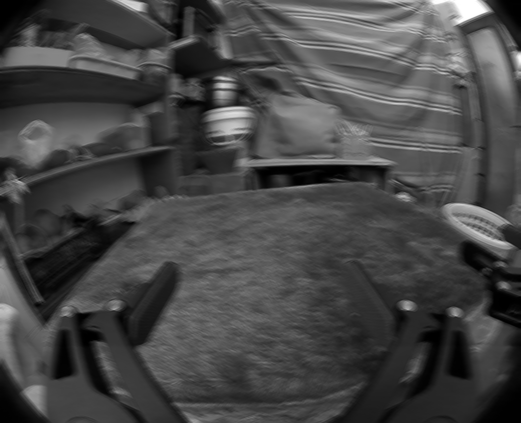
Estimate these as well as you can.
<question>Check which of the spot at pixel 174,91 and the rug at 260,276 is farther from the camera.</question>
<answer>spot at pixel 174,91</answer>
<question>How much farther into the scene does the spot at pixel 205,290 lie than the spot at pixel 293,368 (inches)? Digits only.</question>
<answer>4.3</answer>
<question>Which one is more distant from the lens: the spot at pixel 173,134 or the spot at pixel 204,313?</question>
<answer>spot at pixel 173,134</answer>
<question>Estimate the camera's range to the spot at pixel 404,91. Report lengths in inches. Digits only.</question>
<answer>39.7</answer>
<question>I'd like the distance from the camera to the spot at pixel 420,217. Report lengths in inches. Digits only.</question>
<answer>13.3</answer>
